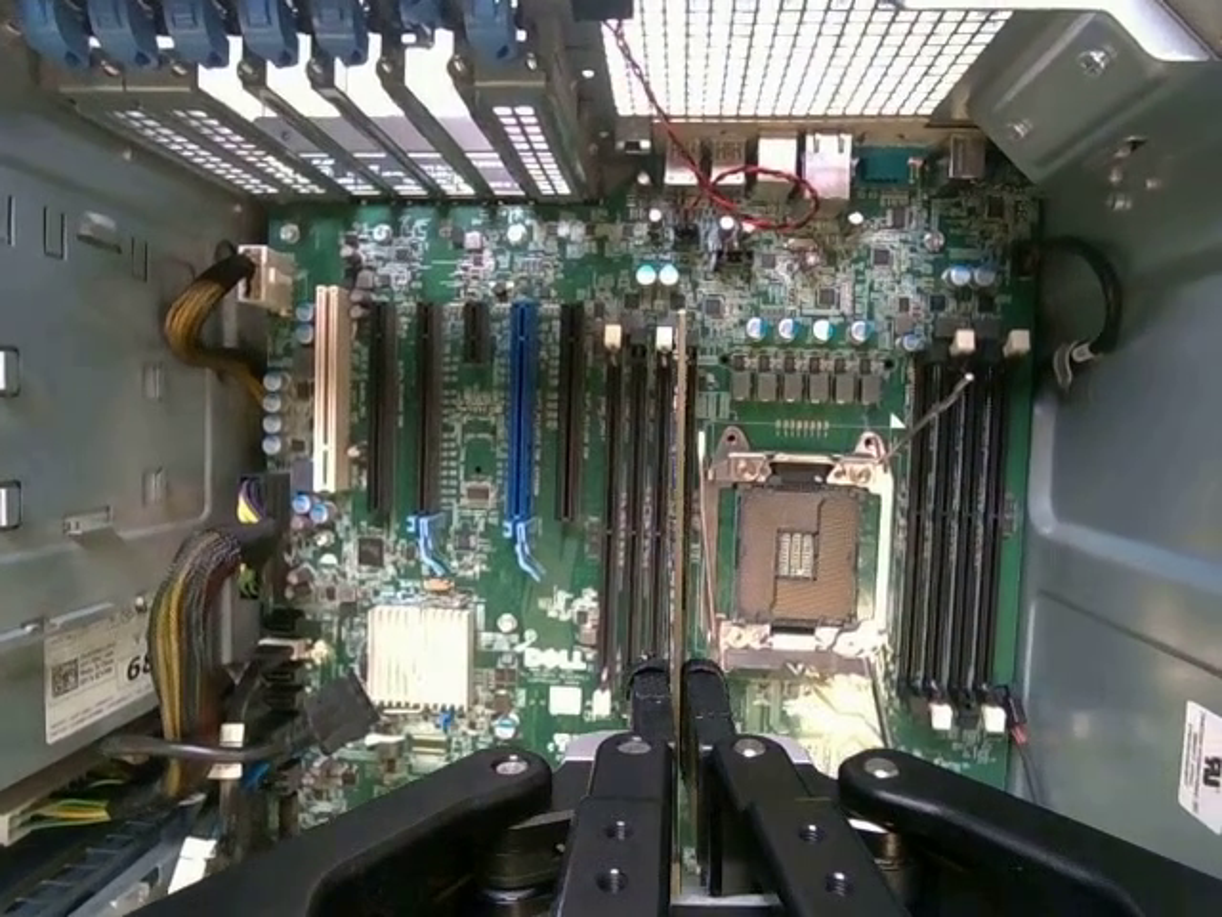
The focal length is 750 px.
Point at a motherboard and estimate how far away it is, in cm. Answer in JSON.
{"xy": [583, 440], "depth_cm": 31.6}
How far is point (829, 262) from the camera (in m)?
0.305
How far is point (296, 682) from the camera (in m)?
0.330
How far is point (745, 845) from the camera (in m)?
0.091
